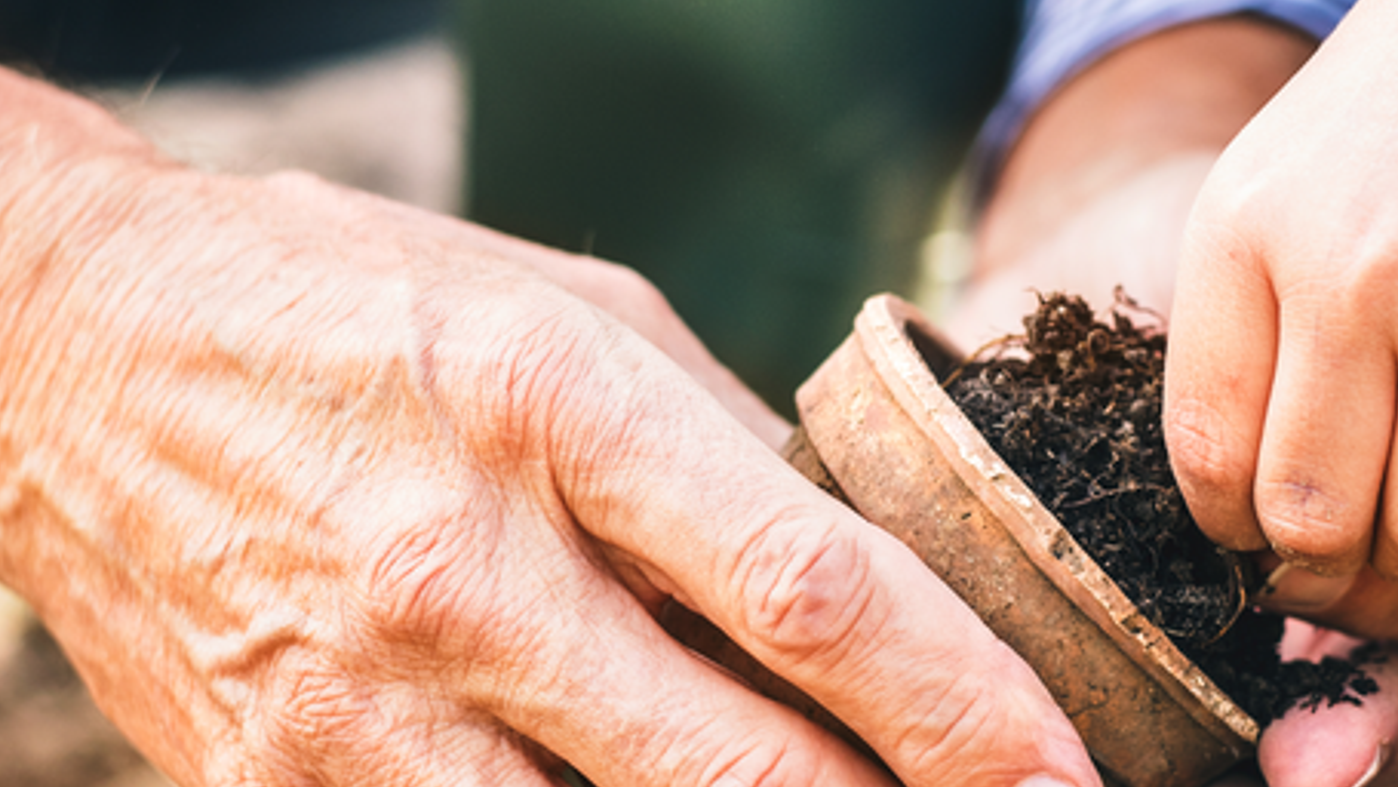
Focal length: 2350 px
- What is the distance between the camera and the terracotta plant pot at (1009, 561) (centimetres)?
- 28.7 cm
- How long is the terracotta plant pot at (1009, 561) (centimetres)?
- 7.0 cm
